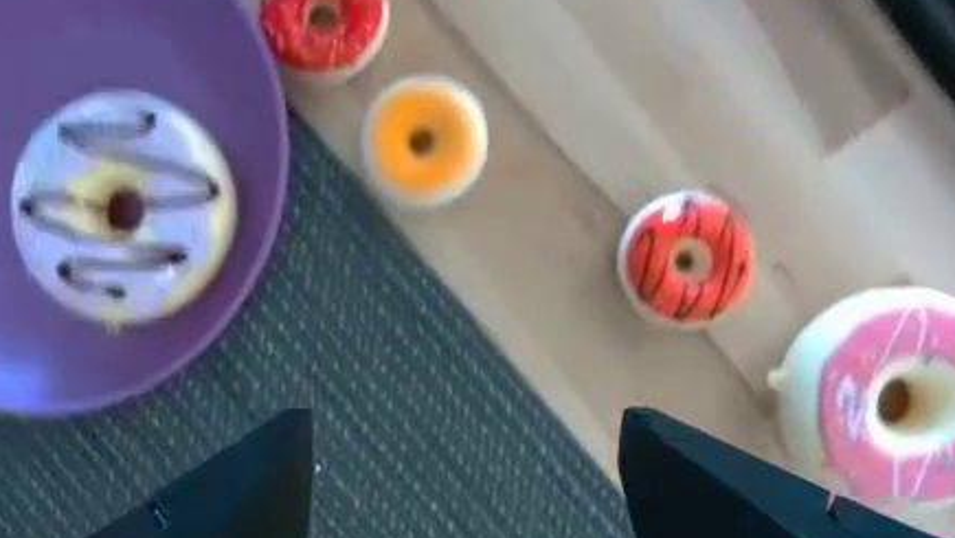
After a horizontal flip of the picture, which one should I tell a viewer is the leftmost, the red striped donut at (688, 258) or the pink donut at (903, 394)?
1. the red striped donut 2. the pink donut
2
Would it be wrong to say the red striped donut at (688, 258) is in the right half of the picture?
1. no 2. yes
1
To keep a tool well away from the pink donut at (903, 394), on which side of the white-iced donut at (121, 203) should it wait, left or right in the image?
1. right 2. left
2
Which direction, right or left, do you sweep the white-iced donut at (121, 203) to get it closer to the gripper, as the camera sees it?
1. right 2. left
1
